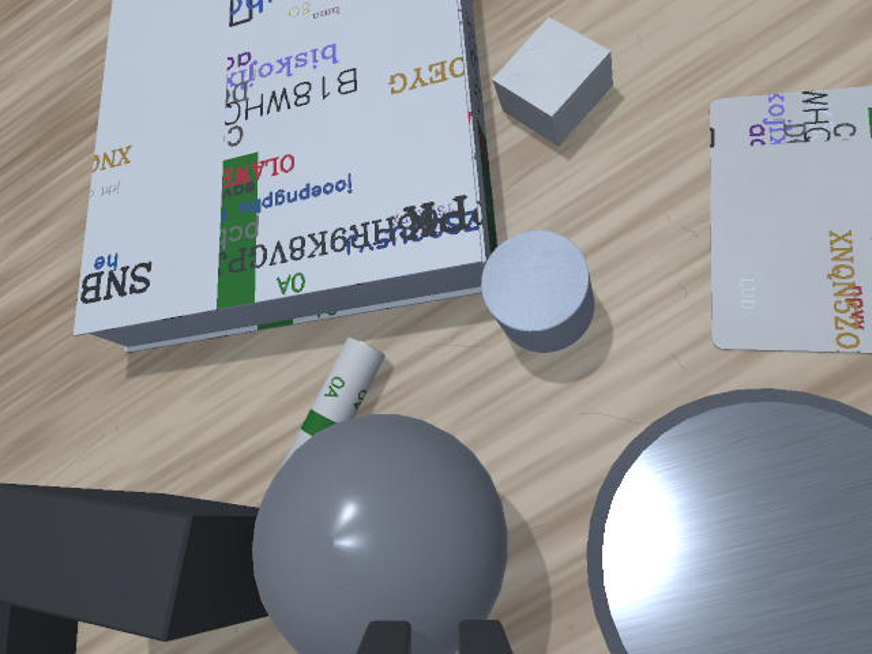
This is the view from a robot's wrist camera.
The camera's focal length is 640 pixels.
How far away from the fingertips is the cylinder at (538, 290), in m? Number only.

0.097

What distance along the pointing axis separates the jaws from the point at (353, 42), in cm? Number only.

10.1

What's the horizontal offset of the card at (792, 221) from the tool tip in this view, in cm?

right: 10.8

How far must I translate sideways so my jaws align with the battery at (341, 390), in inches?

left: 1.2

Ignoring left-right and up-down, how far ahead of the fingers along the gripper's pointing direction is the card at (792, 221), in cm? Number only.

6.2

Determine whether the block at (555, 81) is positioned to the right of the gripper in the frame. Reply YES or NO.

YES.

